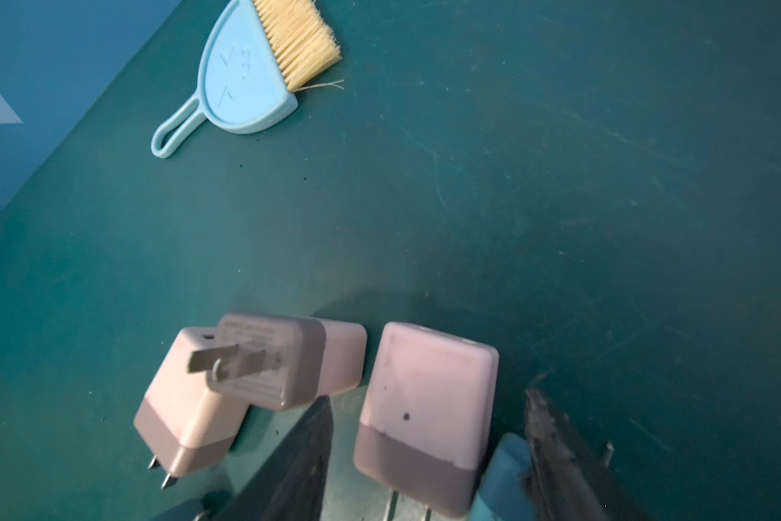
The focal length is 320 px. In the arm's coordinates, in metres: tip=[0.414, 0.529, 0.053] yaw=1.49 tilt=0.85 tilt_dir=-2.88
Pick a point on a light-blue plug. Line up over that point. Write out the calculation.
Light-blue plug: pixel (502, 487)
Spot straight below the gripper: (423, 421)
Error right in the image ≈ 0.021 m
Error up in the image ≈ -0.014 m
Image right, in the arm's axes = (cos(yaw), sin(yaw)) = (cos(1.49), sin(1.49)) = (0.081, 0.997)
Image up, in the arm's axes = (-sin(yaw), cos(yaw)) = (-0.997, 0.081)
Move = error right × image right + error up × image up = 0.021 × (0.081, 0.997) + (-0.014) × (-0.997, 0.081) = (0.016, 0.020) m
New position = tip + move = (0.414, 0.529) + (0.016, 0.020) = (0.430, 0.549) m
Distance to move = √(0.016² + 0.020²) = 0.026 m
Lined up before the move (within 0.02 m)? 0.026 ≥ 0.02, so no
